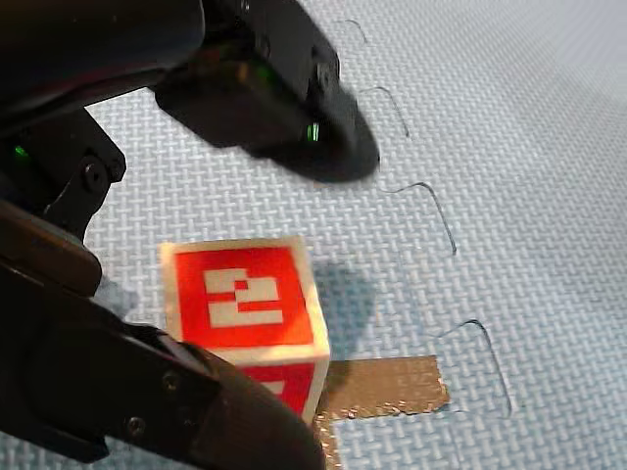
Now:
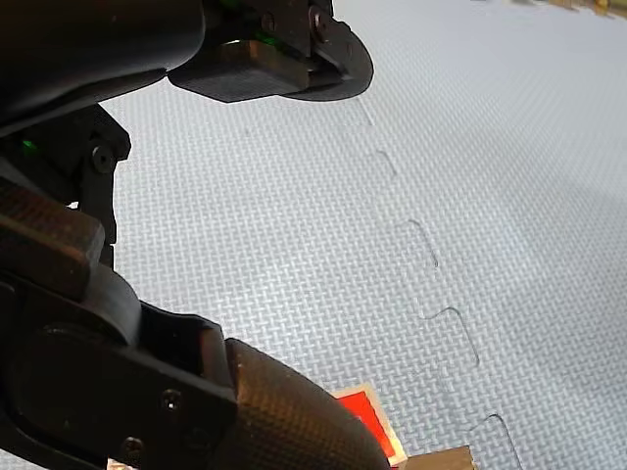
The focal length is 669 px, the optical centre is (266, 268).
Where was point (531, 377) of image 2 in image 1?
[525, 280]
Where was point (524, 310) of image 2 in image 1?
[517, 201]
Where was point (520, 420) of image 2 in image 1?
[509, 333]
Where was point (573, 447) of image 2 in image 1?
[580, 380]
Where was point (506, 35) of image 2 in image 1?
out of view
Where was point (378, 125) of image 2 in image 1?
out of view
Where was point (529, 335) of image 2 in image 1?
[523, 230]
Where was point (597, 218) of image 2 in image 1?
[606, 123]
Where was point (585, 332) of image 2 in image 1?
[594, 239]
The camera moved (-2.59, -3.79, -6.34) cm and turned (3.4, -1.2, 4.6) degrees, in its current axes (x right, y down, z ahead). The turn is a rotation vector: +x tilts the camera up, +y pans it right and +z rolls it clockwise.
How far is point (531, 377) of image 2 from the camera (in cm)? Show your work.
Same point in image 1: (525, 280)
Lens distortion: too large to triangulate
Depth by eye ≈ 25.9 cm
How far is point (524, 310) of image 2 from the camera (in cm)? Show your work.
Same point in image 1: (517, 201)
Lens distortion: too large to triangulate
Depth by eye ≈ 28.3 cm
